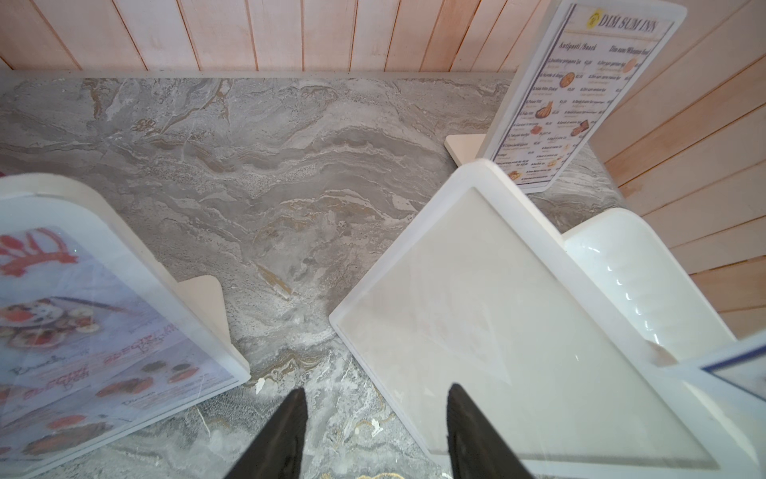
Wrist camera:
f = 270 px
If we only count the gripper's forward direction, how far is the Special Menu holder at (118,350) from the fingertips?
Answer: Around 0.035 metres
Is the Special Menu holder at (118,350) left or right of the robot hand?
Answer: Left
